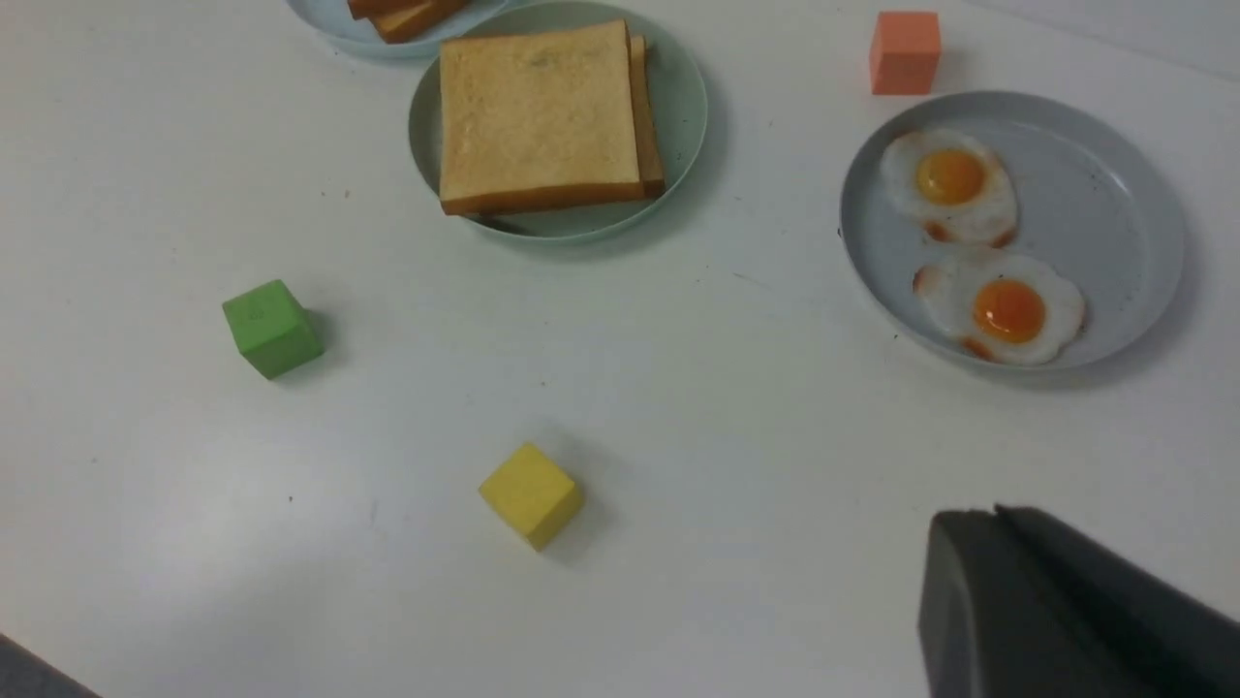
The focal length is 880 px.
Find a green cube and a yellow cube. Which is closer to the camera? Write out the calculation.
Green cube: pixel (272, 328), depth ~ 47.6 cm
Yellow cube: pixel (532, 494), depth ~ 42.8 cm
Comparison: 42.8 < 47.6
Closer to the camera: yellow cube
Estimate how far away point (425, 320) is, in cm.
51.3
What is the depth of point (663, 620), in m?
0.43
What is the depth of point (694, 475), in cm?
46.5
